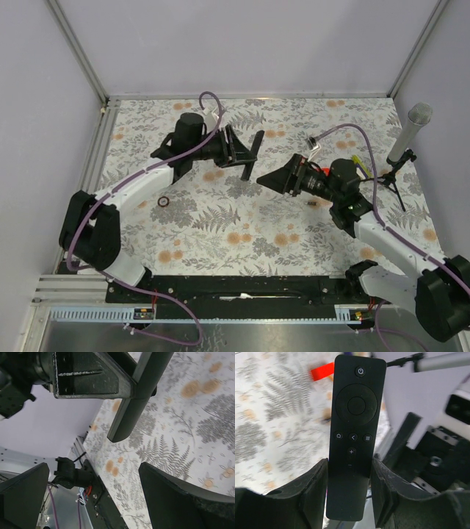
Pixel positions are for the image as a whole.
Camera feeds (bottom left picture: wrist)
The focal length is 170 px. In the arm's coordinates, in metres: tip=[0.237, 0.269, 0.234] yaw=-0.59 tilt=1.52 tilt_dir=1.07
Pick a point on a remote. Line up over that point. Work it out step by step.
Remote: pixel (137, 397)
Spot straight below the gripper: (221, 500)
Error right in the image ≈ 0.052 m, ignoring height (the point only appears left of the landing spot because of the viewpoint)
Error up in the image ≈ 0.047 m
Image right, in the arm's axes = (cos(yaw), sin(yaw)) = (cos(-0.59), sin(-0.59)) = (0.831, -0.556)
Image up, in the arm's axes = (-sin(yaw), cos(yaw)) = (0.556, 0.831)
Move = error right * image right + error up * image up = 0.052 * (0.831, -0.556) + 0.047 * (0.556, 0.831) = (0.069, 0.010) m
New position = tip + move = (0.237, 0.269) + (0.069, 0.010) = (0.306, 0.279) m
Length of the move = sqrt(0.069^2 + 0.010^2) = 0.070 m
Lined up already (within 0.02 m)? 0.070 >= 0.02, so no
